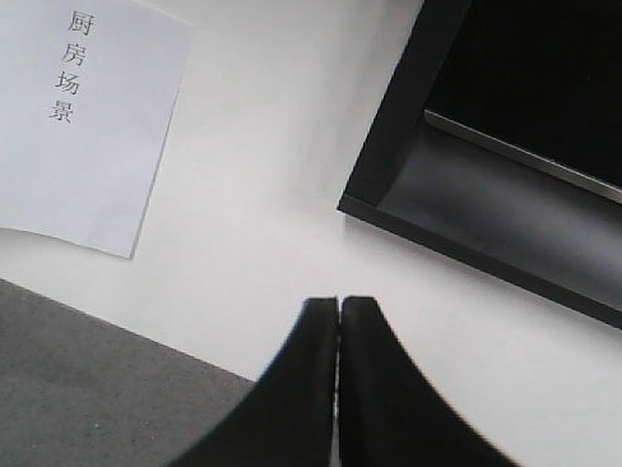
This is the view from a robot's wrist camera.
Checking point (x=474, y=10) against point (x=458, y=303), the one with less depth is point (x=474, y=10).
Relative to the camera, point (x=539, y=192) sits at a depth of 0.600 m.
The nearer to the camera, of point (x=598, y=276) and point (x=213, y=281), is point (x=598, y=276).
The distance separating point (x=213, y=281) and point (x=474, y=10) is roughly 0.426 m.
